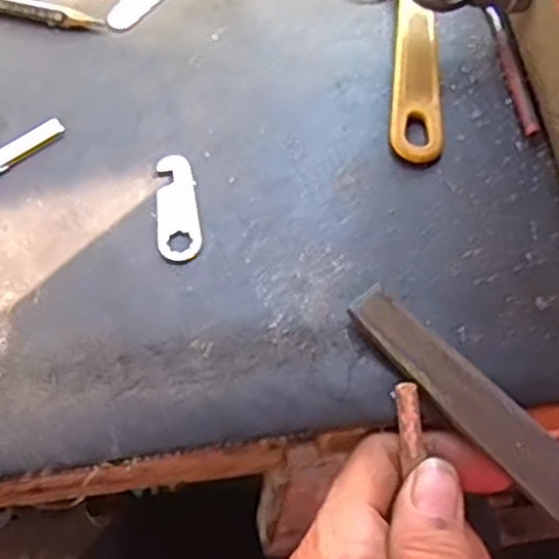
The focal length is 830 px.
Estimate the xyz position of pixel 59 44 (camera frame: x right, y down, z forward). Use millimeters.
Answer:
(-94, -101, 351)

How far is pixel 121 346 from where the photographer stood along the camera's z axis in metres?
0.28

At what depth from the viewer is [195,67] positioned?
34.5 centimetres

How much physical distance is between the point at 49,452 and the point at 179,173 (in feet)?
0.38

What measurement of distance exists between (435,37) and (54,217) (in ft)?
0.57

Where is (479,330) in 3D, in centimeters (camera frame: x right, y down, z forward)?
(6.8, 1.8, 29.4)

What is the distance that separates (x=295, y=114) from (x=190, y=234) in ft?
0.23

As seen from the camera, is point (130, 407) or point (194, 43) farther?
point (194, 43)

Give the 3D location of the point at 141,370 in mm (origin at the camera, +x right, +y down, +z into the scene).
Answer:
(-48, 31, 280)

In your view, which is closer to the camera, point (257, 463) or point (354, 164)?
point (257, 463)

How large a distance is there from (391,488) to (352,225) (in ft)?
0.32

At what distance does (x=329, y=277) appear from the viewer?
0.981 ft

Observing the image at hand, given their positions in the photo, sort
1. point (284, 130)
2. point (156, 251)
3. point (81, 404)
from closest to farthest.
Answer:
point (81, 404) < point (156, 251) < point (284, 130)

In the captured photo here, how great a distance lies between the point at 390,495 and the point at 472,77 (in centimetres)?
17.8

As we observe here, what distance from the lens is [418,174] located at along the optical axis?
32.5cm

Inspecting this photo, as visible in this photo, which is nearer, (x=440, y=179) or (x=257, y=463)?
(x=257, y=463)

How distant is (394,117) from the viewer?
1.089ft

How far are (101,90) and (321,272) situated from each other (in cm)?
12.1

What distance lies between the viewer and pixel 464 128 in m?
0.34

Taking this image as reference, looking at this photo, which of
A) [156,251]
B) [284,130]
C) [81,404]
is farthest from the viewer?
[284,130]

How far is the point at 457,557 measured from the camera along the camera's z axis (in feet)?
0.83

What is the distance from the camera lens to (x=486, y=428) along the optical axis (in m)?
0.27

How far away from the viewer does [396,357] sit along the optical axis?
0.28m
